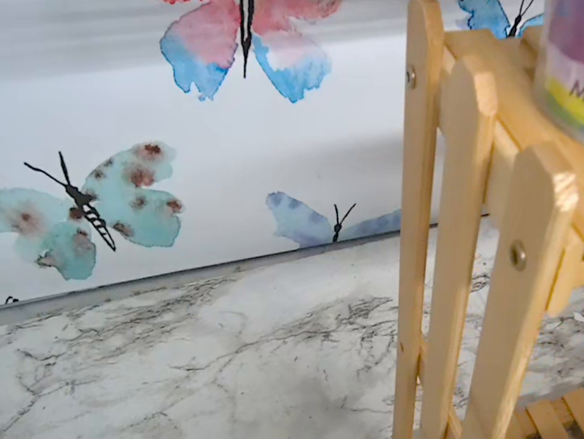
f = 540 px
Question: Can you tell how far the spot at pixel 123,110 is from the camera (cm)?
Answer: Approx. 45.4 centimetres.

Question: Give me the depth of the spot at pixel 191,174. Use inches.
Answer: Approx. 19.2 inches.

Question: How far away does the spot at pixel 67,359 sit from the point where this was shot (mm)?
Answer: Approx. 461 millimetres.

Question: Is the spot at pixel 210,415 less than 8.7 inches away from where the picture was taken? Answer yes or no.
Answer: No.

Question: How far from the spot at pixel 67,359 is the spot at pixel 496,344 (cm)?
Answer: Approx. 39.4 centimetres.

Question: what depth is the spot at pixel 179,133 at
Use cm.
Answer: Approx. 47.0 centimetres.

